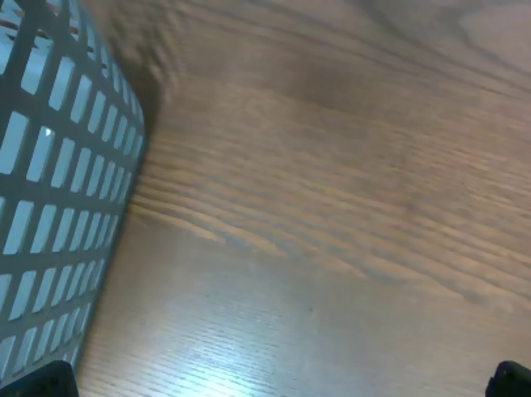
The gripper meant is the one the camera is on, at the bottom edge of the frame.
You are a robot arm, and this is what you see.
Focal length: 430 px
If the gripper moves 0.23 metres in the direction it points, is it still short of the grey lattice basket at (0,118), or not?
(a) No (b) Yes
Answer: (a)
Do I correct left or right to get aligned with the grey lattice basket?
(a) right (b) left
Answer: (b)
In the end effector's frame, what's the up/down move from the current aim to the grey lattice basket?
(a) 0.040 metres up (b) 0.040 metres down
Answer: (a)
